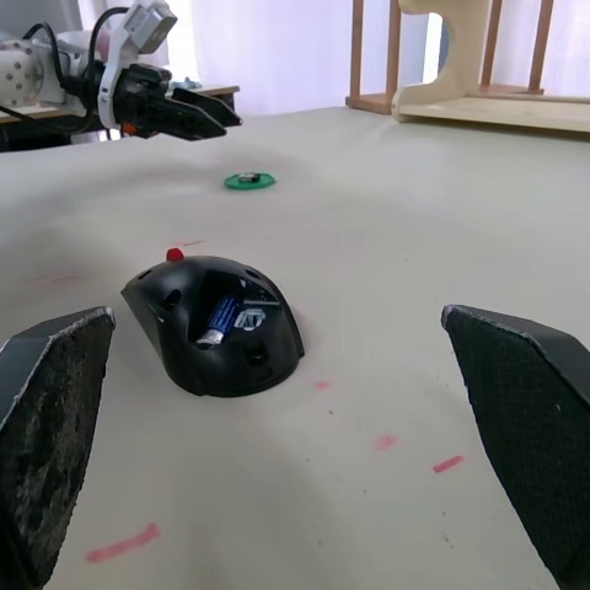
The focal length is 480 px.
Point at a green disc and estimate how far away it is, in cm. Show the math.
Position in the image: (250, 181)
Edges: (225, 181), (275, 181)
Size in the image = 275 − 225 = 50 px
Actual size ≈ 4.7 cm
Distance = focal length × actual size / size in the image = 480 × 4.7 / 50 = 45.1 cm
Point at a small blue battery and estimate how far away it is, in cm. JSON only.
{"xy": [223, 318], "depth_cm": 20.5}
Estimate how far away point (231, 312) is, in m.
0.21
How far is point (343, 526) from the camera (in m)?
0.13
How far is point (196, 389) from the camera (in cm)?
19.3
